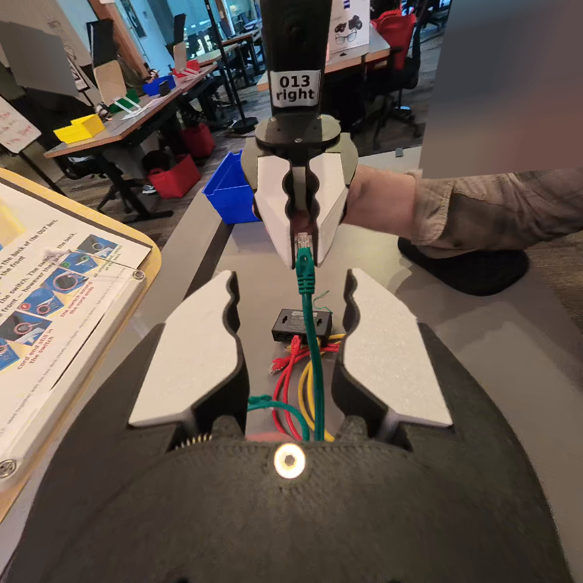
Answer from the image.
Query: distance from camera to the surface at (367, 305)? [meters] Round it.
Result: about 0.10 meters
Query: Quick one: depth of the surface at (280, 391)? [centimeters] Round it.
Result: about 35 centimeters
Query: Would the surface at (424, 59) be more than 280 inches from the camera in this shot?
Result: no
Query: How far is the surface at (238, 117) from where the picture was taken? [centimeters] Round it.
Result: about 385 centimeters
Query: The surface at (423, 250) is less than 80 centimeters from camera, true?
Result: yes
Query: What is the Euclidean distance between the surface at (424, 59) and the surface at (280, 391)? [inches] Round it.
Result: about 201 inches
